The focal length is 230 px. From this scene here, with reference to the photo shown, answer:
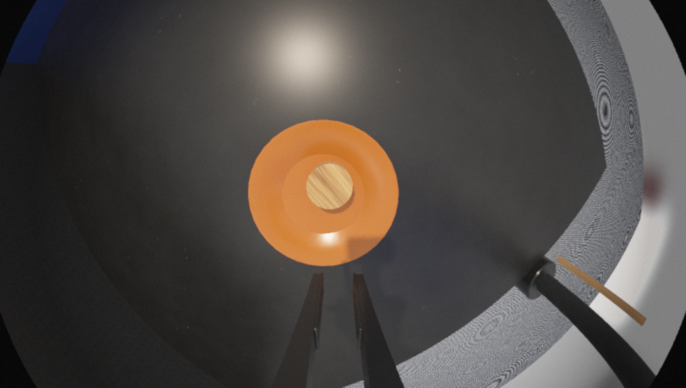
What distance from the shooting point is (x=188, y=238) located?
26.1 centimetres

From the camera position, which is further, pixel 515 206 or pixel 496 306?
pixel 496 306

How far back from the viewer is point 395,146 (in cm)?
24.5

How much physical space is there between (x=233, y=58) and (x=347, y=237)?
9.98 inches

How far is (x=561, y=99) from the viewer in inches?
9.13

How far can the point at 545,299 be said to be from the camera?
155.4cm

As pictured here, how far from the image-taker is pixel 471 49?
0.217 meters

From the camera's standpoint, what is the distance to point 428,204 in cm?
26.4

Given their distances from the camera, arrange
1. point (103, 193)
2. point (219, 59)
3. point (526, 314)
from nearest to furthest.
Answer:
point (219, 59) → point (103, 193) → point (526, 314)

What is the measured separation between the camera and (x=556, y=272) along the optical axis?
1469 millimetres

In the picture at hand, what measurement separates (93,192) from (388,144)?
52.1 centimetres

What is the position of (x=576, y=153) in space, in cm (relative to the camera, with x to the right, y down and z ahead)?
(44.0, -7.7, 25.6)

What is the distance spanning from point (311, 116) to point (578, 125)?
48.3 cm

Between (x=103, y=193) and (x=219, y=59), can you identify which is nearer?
(x=219, y=59)

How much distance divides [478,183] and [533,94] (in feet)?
0.582

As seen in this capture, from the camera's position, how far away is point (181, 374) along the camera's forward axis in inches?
11.48

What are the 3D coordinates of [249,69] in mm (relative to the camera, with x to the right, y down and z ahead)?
(-107, -143, 215)
